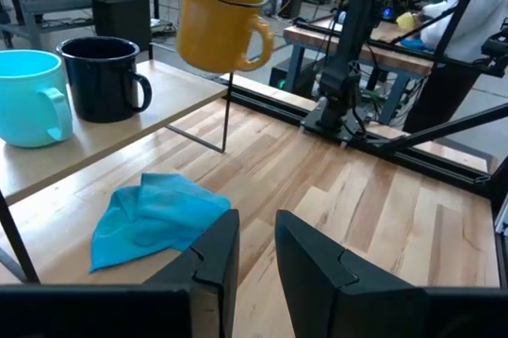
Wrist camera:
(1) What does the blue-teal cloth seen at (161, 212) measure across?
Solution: roughly 19.5 cm
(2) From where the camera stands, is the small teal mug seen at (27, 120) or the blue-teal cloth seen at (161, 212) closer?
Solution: the small teal mug
